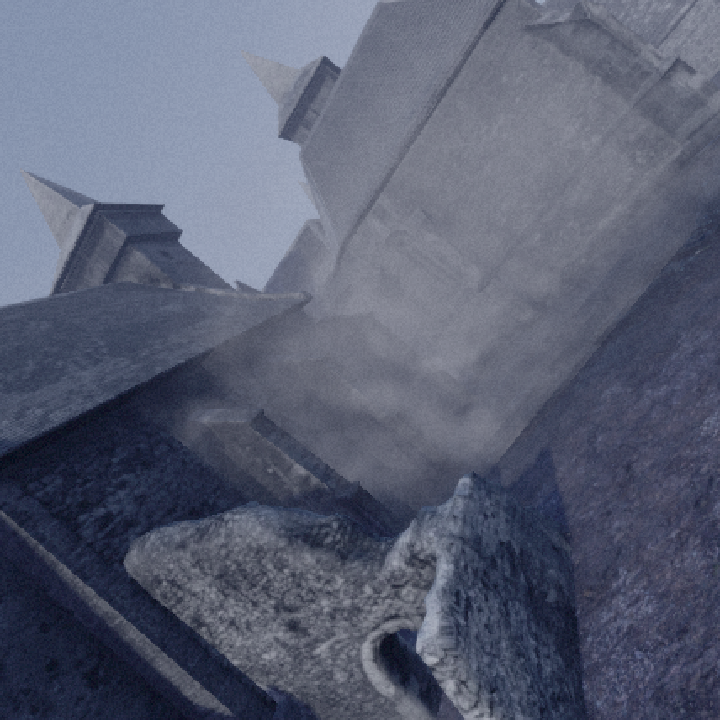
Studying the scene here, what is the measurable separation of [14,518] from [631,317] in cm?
1196

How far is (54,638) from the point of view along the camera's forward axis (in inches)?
282

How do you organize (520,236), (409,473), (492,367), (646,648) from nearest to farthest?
(646,648), (409,473), (520,236), (492,367)

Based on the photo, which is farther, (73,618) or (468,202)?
(468,202)

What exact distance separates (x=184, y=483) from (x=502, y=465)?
6750 mm

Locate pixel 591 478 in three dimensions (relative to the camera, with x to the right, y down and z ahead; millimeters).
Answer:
(3413, 1769, 8164)

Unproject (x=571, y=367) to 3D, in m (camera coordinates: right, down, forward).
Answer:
(4.86, 0.19, 12.80)

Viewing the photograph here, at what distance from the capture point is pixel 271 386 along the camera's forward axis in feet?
46.8

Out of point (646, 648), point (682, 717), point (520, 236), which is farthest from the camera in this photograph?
point (520, 236)

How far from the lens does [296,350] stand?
16.7 m

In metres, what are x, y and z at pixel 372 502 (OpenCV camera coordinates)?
(0.24, 2.91, 10.95)

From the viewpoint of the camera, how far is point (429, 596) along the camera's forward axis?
5213mm

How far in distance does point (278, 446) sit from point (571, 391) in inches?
246

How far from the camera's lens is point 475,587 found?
5.42 metres

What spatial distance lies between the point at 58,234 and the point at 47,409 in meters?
15.5

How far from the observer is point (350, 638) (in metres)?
6.78

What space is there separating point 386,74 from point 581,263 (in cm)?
1018

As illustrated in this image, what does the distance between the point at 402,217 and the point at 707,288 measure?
1300cm

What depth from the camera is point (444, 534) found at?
6003 millimetres

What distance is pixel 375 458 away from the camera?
48.2 ft

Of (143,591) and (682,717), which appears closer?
(682,717)

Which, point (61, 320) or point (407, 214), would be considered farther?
point (407, 214)

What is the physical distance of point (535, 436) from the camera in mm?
11476
